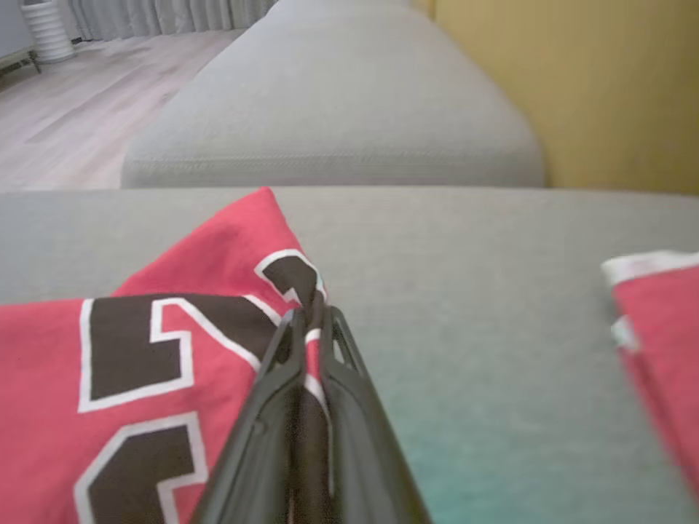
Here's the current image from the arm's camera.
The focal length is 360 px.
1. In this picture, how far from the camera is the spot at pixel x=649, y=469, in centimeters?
roughly 12.6 cm
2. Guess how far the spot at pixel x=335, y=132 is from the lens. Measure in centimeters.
roughly 43.7 cm
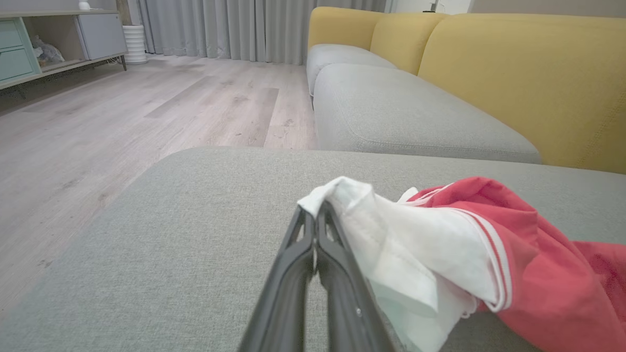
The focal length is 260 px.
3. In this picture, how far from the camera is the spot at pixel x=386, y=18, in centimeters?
roughly 226.7 cm
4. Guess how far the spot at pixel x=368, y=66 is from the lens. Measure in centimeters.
roughly 140.0 cm
